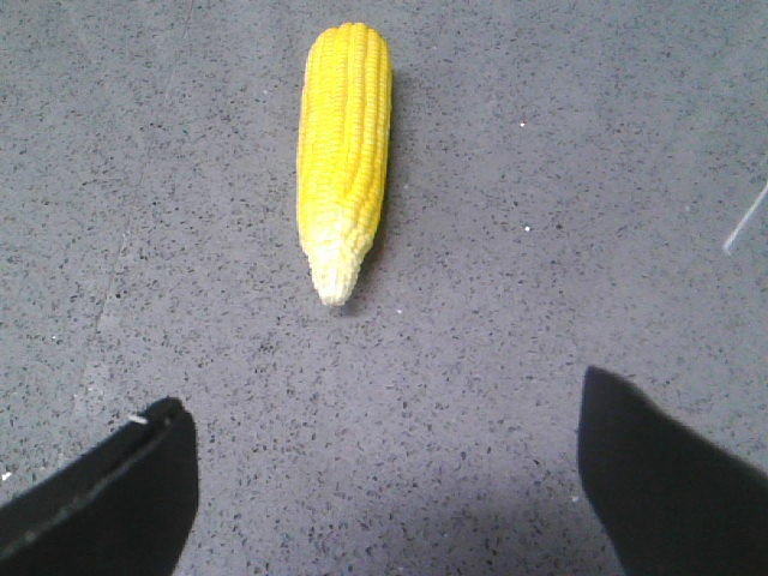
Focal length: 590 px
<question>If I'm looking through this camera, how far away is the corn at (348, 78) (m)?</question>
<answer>0.325 meters</answer>
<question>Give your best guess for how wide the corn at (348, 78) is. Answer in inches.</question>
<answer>1.8 inches</answer>
